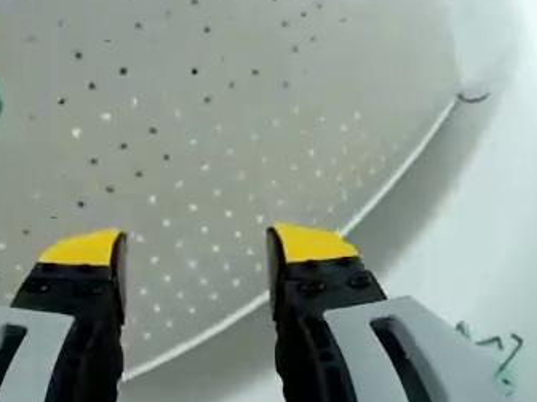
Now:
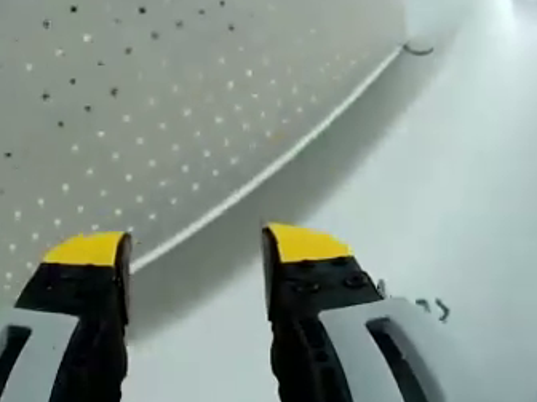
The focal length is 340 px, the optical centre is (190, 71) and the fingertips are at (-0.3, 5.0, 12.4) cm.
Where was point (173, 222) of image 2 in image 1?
[226, 291]
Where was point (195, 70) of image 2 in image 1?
[249, 132]
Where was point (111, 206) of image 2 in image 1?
[161, 273]
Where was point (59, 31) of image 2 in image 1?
[108, 94]
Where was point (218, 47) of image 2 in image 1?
[271, 106]
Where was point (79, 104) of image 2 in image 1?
[129, 169]
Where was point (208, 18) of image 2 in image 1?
[260, 77]
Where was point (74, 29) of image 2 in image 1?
[124, 92]
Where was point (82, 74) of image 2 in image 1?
[133, 138]
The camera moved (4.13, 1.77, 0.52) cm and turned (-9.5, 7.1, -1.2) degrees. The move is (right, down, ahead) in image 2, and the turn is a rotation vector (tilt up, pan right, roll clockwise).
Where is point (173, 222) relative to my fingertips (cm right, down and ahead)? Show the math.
Match in image 1: (226, 291)
Lens distortion: too large to triangulate
Estimated depth ≈ 32.0 cm
Right of the camera ≈ -1.7 cm
Down from the camera ≈ 15.3 cm
From the fingertips = (right, down, depth) - fingertips = (-1.7, 15.3, 32.0) - (-0.3, 5.0, 12.4) = (-1.4, 10.3, 19.6) cm
Would the fingertips close on that exact spot? no
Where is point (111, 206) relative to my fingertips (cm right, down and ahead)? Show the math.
Match in image 1: (161, 273)
Lens distortion: too large to triangulate
Estimated depth ≈ 28.5 cm
Right of the camera ≈ -7.1 cm
Down from the camera ≈ 12.2 cm
From the fingertips = (right, down, depth) - fingertips = (-7.1, 12.2, 28.5) - (-0.3, 5.0, 12.4) = (-6.8, 7.2, 16.1) cm
Would the fingertips close on that exact spot? no
